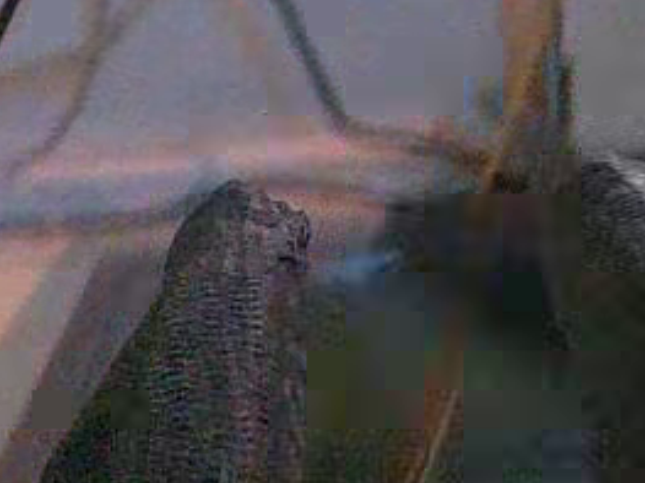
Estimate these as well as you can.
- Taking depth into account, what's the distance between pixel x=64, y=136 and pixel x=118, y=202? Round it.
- 5 cm
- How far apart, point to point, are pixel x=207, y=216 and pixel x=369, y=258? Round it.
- 43 cm
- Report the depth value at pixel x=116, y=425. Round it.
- 7 cm
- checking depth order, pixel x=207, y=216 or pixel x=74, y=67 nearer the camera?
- pixel x=207, y=216
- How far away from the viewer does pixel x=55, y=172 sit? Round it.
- 58 cm
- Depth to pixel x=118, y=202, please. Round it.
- 58 cm
